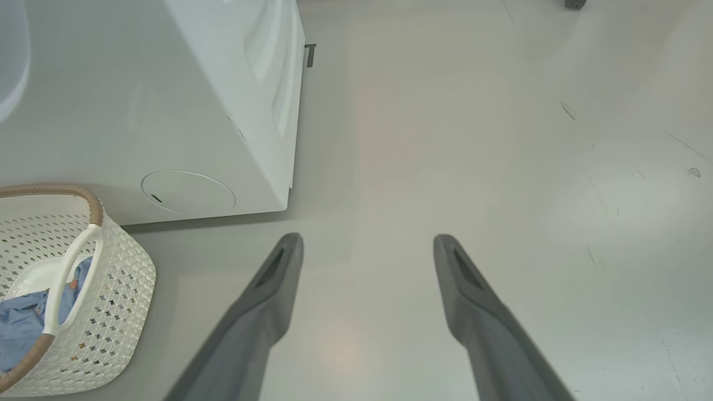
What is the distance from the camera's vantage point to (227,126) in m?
0.328

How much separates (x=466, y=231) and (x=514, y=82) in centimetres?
33.3

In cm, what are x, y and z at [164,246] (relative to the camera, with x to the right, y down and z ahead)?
(-28.5, 6.8, 48.8)

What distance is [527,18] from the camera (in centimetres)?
72.4

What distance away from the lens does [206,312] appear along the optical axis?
42.5 centimetres

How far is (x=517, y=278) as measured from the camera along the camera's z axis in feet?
1.348

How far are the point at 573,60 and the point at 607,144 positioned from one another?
0.709 feet

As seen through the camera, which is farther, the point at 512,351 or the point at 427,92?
the point at 427,92

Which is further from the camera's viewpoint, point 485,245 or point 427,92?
point 427,92

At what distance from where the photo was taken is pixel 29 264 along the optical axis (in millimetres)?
473

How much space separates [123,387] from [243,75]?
394mm

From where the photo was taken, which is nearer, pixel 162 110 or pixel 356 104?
pixel 162 110

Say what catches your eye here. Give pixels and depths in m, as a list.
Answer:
- washing machine (212, 105): 0.305 m

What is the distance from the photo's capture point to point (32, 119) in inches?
11.78

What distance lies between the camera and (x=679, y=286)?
38.6cm

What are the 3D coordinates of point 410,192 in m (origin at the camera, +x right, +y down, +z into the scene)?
(0.081, -0.012, 0.499)

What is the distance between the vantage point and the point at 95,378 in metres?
0.345

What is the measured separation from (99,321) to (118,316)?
1.18 inches
